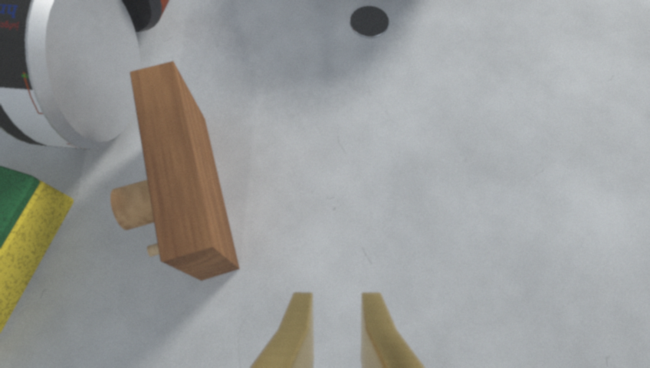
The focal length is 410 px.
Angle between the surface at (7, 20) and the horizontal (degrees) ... 18
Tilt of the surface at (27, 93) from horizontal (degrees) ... 53
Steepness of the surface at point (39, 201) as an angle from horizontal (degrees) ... 89
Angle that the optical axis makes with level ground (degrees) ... 69
